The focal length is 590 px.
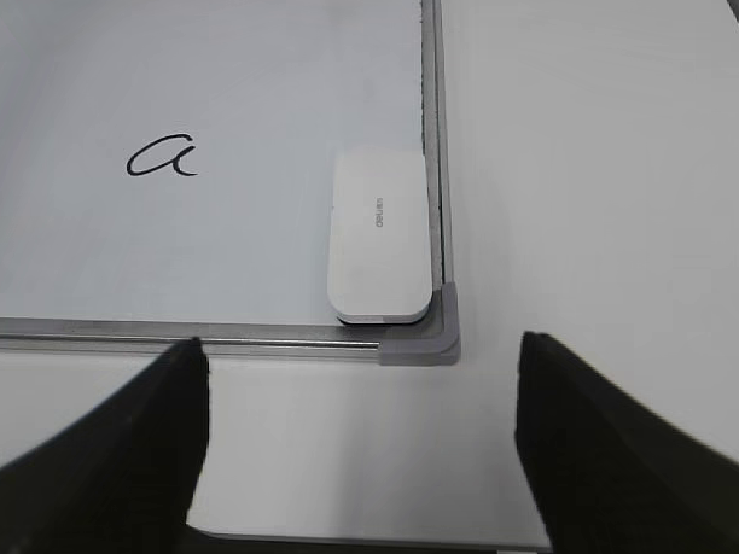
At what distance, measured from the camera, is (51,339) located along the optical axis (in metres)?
0.369

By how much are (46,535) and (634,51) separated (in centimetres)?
53.8

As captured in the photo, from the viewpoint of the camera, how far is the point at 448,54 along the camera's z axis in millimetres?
498

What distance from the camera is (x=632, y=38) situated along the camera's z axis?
49.7 centimetres

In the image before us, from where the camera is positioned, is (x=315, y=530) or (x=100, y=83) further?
(x=100, y=83)

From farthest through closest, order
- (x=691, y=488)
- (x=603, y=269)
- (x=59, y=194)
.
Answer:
1. (x=59, y=194)
2. (x=603, y=269)
3. (x=691, y=488)

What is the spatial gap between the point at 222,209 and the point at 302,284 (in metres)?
0.088

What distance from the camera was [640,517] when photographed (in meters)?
0.072

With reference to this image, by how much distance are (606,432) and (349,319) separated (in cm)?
25.9

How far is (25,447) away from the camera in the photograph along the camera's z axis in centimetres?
34.1

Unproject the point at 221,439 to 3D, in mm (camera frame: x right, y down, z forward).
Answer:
(-83, 91, 337)

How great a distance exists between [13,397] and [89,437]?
1.071 feet

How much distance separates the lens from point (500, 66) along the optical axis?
487 mm

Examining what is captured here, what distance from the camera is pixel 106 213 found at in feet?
1.376

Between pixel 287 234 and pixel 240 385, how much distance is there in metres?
0.106

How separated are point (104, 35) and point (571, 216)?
1.431 ft

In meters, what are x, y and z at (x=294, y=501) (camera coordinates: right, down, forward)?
(-0.040, 0.118, 0.318)

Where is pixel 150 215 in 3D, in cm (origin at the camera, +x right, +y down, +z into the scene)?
(-15.4, -4.3, 41.6)

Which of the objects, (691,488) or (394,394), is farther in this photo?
(394,394)

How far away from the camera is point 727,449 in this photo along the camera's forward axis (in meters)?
0.319

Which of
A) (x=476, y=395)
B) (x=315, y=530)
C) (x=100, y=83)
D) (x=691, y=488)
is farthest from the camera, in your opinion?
(x=100, y=83)

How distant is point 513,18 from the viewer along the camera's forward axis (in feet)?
1.703
